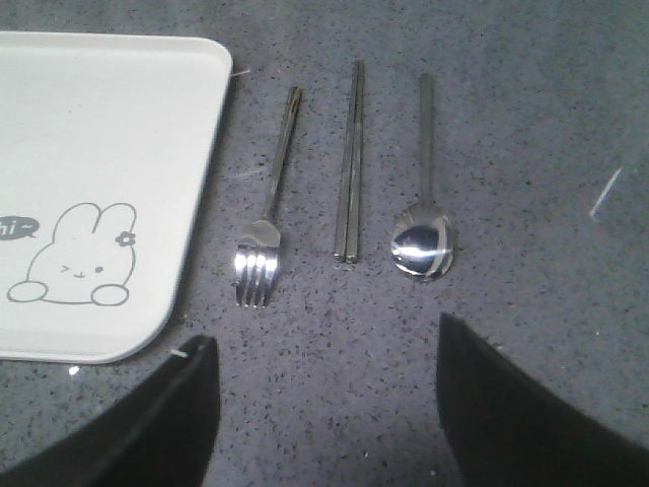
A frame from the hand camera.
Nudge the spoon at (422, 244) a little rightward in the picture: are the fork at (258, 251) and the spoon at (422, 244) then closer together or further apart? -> further apart
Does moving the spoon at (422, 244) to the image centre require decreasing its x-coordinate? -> yes
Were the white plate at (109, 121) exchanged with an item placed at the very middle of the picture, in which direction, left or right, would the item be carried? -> left
